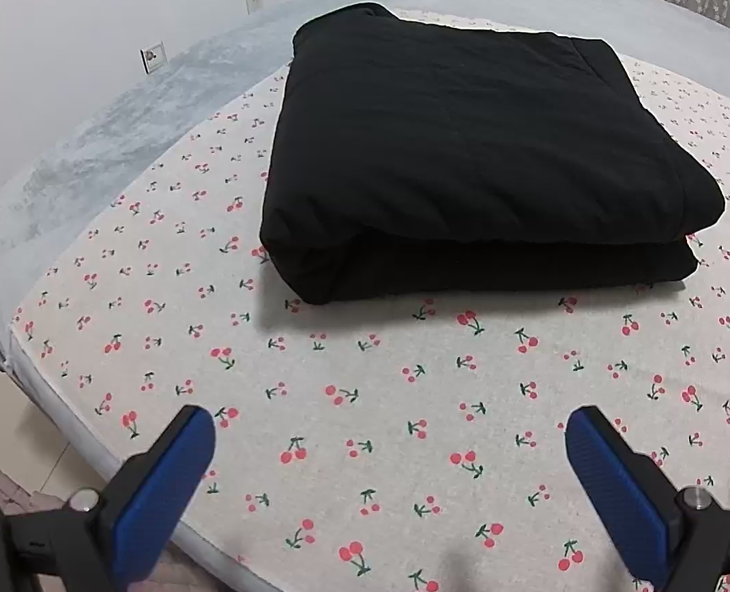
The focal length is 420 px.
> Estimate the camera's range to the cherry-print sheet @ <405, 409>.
about 8.5in
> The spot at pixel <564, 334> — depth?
about 9.2in
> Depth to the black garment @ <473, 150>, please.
about 8.4in
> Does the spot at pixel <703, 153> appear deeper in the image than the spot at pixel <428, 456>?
yes
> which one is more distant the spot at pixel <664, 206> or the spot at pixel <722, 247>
the spot at pixel <722, 247>
